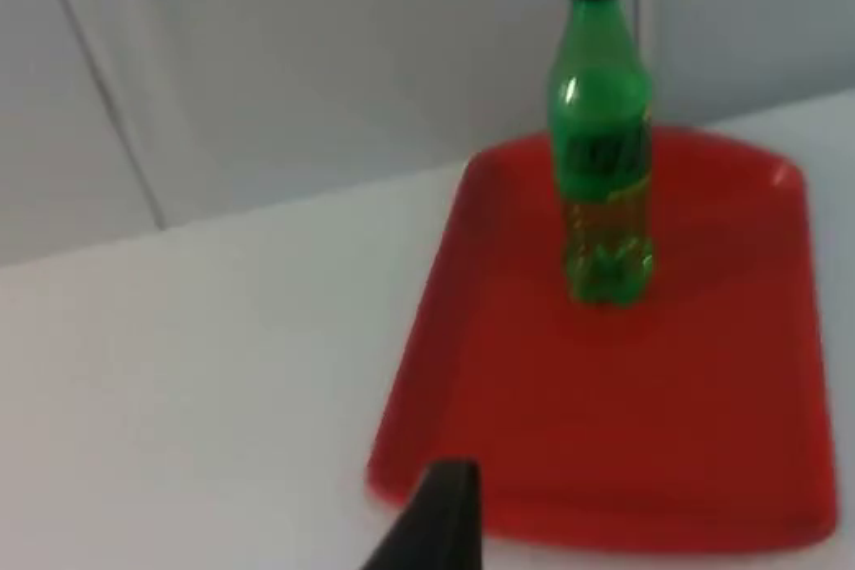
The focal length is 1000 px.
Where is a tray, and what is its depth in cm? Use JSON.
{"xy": [626, 446], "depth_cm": 57.4}
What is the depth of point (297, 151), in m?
0.763
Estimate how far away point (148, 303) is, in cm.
70.8
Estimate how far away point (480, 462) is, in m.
0.572
